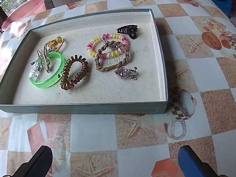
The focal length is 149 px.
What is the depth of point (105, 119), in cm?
20.2
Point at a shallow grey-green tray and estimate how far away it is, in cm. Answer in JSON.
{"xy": [80, 108], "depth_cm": 18.6}
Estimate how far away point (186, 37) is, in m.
0.246
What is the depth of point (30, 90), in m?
0.246
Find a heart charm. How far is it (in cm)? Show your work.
Pixel: (124, 73)
Edges: (115, 73), (137, 73)
Size in the image = 137 − 115 = 22 px
Actual size ≈ 3.3 cm
Distance from the camera = focal length × actual size ÷ size in the image = 149 × 3.3 ÷ 22 = 22.3 cm
